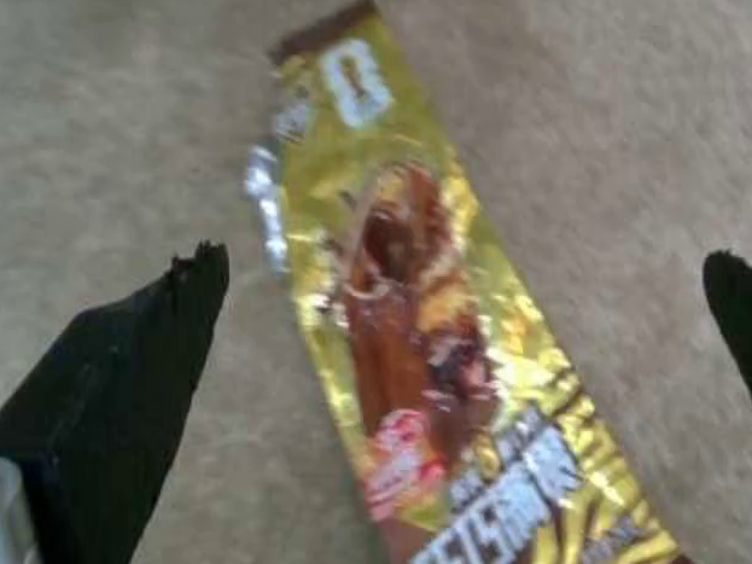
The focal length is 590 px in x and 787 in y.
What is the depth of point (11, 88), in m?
0.25
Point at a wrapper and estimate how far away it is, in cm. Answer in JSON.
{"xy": [524, 534], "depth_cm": 16.8}
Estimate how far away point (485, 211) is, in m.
0.24
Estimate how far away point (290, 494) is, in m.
0.18
